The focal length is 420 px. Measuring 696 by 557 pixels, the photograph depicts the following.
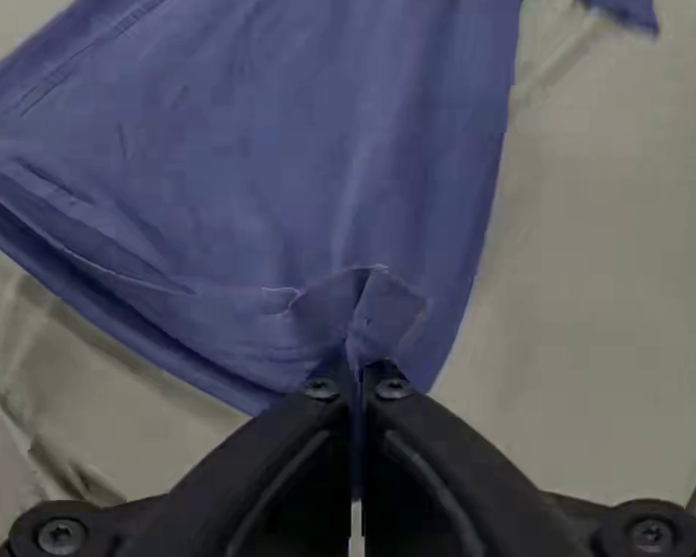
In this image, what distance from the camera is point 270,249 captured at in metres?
0.254

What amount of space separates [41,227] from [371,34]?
23.1cm

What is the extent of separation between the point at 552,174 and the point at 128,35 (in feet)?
1.001

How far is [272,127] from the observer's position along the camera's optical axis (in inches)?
8.51

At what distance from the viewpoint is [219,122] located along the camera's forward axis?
21.4 centimetres

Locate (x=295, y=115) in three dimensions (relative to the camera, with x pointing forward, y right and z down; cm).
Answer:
(21.7, -2.9, -8.9)

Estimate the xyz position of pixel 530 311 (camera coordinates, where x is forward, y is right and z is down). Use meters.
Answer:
(0.251, 0.113, 0.024)

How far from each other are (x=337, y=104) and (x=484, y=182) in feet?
0.362

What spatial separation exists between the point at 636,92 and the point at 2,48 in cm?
66.1

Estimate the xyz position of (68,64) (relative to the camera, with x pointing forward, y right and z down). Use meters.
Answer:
(0.220, -0.195, -0.135)

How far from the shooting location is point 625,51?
262 mm

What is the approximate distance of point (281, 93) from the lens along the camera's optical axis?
0.220 m

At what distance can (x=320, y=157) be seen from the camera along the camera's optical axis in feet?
0.726

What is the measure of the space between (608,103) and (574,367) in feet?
0.635

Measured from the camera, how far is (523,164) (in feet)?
0.852

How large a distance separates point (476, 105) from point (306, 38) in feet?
0.415

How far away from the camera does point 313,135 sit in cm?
21.6

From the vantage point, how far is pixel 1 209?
20.5cm
